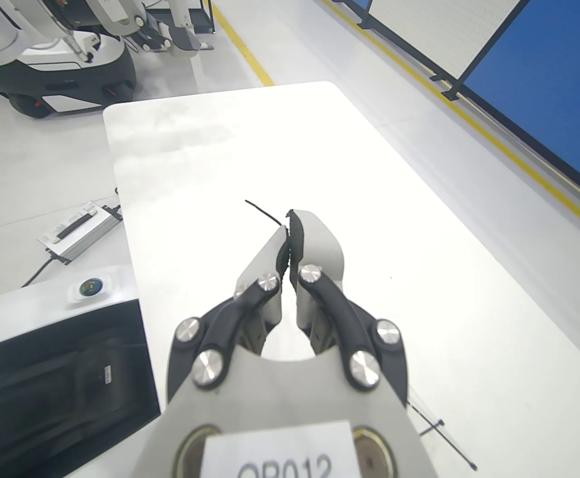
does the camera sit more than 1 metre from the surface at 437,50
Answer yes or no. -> Yes
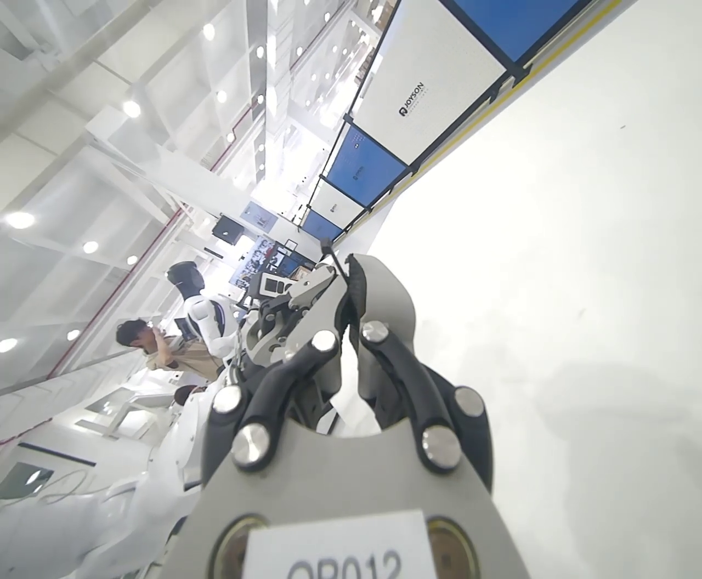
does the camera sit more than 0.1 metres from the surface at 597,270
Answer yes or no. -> Yes
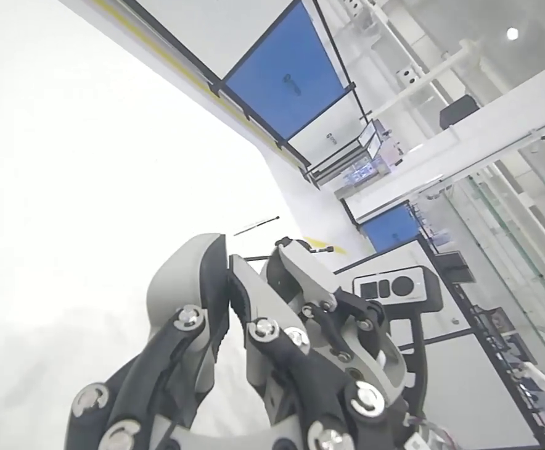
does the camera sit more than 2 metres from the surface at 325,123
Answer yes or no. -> Yes
